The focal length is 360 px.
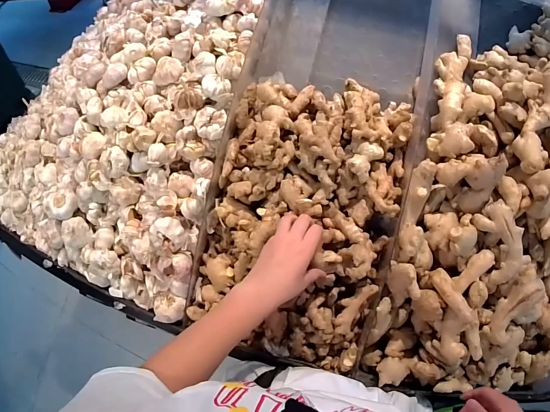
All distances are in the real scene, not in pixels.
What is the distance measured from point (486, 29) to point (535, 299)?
494 millimetres

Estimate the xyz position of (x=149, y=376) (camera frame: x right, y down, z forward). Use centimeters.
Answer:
(-15.8, 21.3, 38.7)

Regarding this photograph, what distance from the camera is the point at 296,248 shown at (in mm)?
476

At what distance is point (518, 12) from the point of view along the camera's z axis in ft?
1.642

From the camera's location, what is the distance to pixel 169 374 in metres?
0.423

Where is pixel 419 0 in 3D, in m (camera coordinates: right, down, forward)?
(0.266, -0.381, 0.552)

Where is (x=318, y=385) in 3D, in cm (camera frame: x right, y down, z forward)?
(5.6, 27.0, 48.3)

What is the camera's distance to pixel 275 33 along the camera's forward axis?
602 millimetres

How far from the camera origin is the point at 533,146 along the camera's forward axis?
444 mm

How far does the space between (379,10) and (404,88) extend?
16.1 cm

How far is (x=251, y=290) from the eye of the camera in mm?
450

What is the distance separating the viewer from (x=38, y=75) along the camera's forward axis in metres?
2.277

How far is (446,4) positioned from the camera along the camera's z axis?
0.535m

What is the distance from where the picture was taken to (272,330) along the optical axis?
57.4 centimetres
